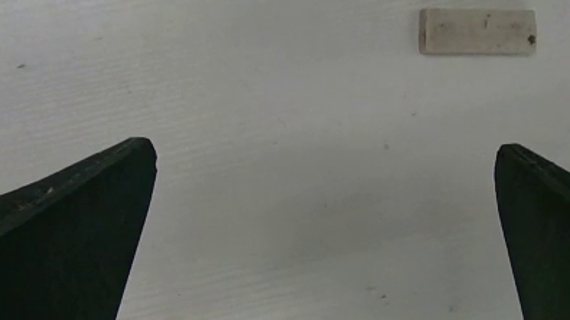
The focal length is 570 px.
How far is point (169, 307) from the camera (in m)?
0.26
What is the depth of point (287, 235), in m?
0.26
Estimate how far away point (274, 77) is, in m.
0.26
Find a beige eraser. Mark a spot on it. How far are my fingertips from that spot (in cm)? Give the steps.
Where the fingertips would meet: at (320, 152), depth ≈ 14.9 cm
Beige eraser: at (449, 32), depth ≈ 25.6 cm
Ahead = object depth − fingertip depth = 25.6 − 14.9 = 10.7 cm
Right of the fingertips ≈ 5.4 cm
Down from the fingertips ≈ -4.2 cm
Distance = √(ahead² + right² + down²) = √(10.7² + 5.4² + (-4.2)²) = 12.7 cm
